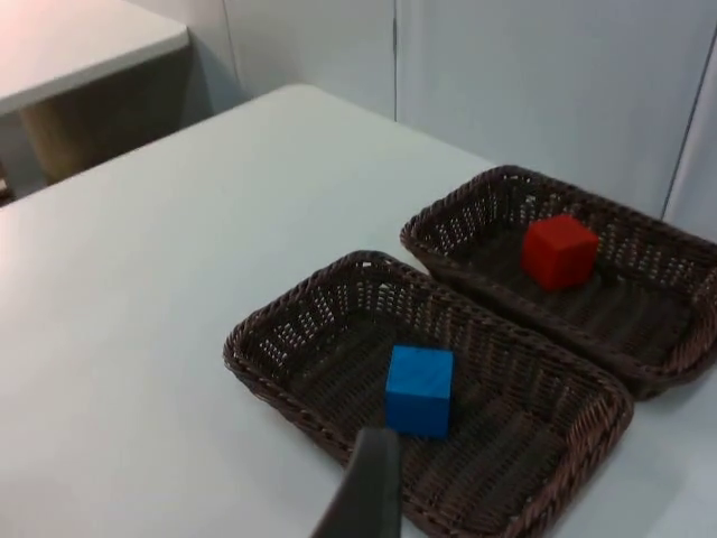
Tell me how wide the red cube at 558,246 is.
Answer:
Roughly 2.6 inches.
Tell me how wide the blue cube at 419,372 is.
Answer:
Roughly 1.9 inches.
